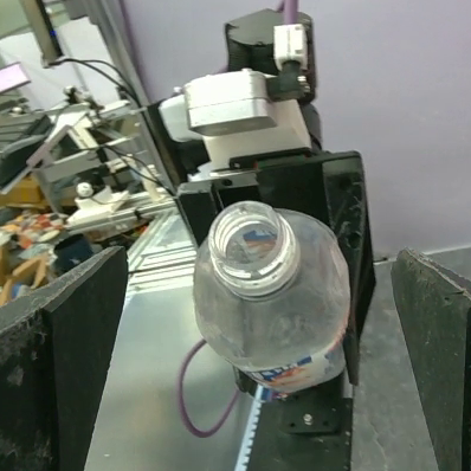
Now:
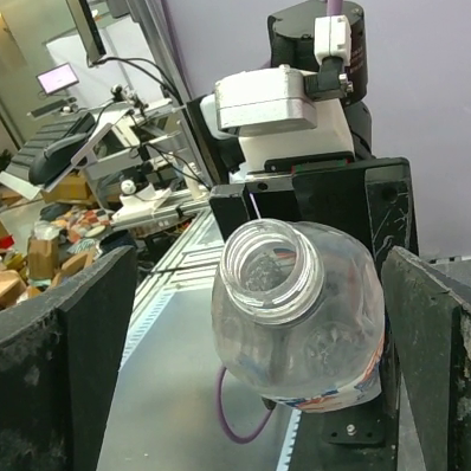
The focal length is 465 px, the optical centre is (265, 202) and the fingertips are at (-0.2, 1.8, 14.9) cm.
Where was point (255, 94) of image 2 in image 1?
[222, 94]
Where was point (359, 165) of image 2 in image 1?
[316, 159]
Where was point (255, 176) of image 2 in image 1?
[219, 174]
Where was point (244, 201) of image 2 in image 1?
[212, 196]
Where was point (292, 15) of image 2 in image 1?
[247, 24]
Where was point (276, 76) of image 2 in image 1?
[241, 78]
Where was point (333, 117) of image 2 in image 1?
[291, 116]
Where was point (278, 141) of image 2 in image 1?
[242, 139]
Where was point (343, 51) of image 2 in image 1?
[301, 56]
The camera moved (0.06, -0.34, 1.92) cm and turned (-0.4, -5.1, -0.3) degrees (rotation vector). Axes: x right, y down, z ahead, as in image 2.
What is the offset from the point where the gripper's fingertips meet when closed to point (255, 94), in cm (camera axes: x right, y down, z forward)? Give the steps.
Match in image 1: (222, 94)
Lens distortion: small
Corrected for the turn = (222, 94) rotated by (0.4, 5.1, 0.3) degrees = (264, 91)
Shift in x = 264 - 255 = 9 px, too small to triangulate
Depth ≈ 20.9 cm
Right of the camera = (x - centre x) · depth / focal length = (255 - 265) · 20.9 / 465 = -0.4 cm
Down from the camera = (y - centre y) · depth / focal length = (94 - 202) · 20.9 / 465 = -4.9 cm
From the fingertips = (right, down, depth) - fingertips = (-0.4, -4.9, 20.9) - (-0.2, 1.8, 14.9) = (-0.2, -6.7, 6.0) cm
Is that point where the fingertips would close? no
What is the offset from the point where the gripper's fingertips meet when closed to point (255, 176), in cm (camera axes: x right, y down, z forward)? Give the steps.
Match in image 1: (219, 174)
Lens distortion: small
Corrected for the turn = (219, 174) rotated by (0.4, 5.1, 0.3) degrees = (261, 171)
Shift in x = 261 - 255 = 6 px, too small to triangulate
Depth ≈ 26.1 cm
Right of the camera = (x - centre x) · depth / focal length = (255 - 265) · 26.1 / 465 = -0.6 cm
Down from the camera = (y - centre y) · depth / focal length = (176 - 202) · 26.1 / 465 = -1.5 cm
From the fingertips = (right, down, depth) - fingertips = (-0.6, -1.5, 26.1) - (-0.2, 1.8, 14.9) = (-0.4, -3.3, 11.2) cm
Is that point where the fingertips would close? no
